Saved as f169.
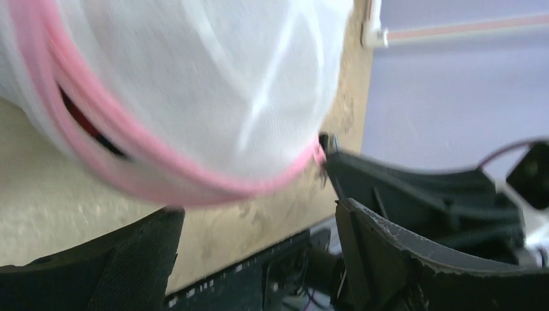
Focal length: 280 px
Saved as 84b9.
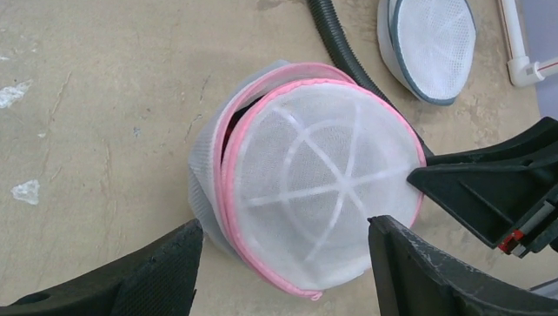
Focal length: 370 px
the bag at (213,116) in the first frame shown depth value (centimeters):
10.1
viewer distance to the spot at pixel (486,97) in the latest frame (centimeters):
57.4
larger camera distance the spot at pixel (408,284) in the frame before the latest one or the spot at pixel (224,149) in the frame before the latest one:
spot at pixel (224,149) in the frame before the latest one
